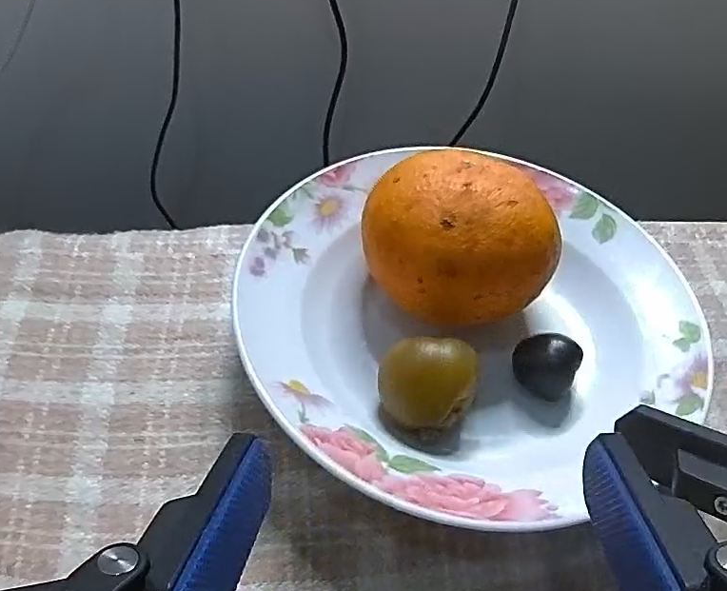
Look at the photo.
Could you check if the spot at pixel [670, 273] is closer to the camera than 50 cm?
Yes.

how far behind the spot at pixel [21, 352], depth-wise, is the spot at pixel [194, 255], in cm?
4.6

So how far away from us is the spot at pixel [214, 63] in this picture, in cm?
34.1

Is the spot at pixel [87, 43] out past 70 cm from the camera?
No.

Which of the spot at pixel [115, 503] and the spot at pixel [225, 363] is at the greater distance from the camera?
spot at pixel [225, 363]

